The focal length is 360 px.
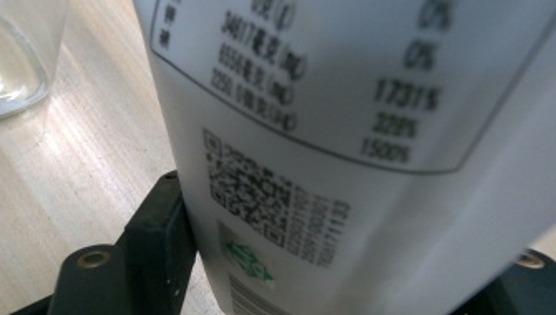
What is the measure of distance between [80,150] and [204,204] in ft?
0.389

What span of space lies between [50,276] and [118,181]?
0.050 m

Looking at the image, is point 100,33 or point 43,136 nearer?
point 43,136

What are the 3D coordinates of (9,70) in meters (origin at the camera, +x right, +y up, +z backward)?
(-0.123, 0.040, -0.158)

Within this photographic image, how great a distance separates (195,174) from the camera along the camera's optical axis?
0.217 feet

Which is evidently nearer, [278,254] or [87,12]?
[278,254]

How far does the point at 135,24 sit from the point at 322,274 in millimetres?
210

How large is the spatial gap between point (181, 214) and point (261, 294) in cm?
2.5

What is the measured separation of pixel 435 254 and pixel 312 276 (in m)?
0.021

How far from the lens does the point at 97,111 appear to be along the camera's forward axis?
0.573 ft

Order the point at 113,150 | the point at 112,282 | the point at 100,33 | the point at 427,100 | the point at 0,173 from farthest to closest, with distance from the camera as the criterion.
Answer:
1. the point at 100,33
2. the point at 113,150
3. the point at 0,173
4. the point at 112,282
5. the point at 427,100

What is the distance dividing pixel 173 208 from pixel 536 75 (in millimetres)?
66

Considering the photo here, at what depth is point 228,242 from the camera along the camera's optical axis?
73mm

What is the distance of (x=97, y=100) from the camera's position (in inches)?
6.99

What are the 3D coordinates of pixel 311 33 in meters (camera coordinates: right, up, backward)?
(0.003, 0.013, -0.040)

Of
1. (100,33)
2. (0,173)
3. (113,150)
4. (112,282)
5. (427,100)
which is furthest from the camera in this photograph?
(100,33)

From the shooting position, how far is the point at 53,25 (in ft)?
0.607

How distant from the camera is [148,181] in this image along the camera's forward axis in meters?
0.172

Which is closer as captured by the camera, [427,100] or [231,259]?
[427,100]

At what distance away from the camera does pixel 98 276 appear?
0.202ft

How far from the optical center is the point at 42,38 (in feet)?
0.580

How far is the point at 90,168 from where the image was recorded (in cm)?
15.9

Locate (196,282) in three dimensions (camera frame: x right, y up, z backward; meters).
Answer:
(-0.037, -0.058, -0.161)
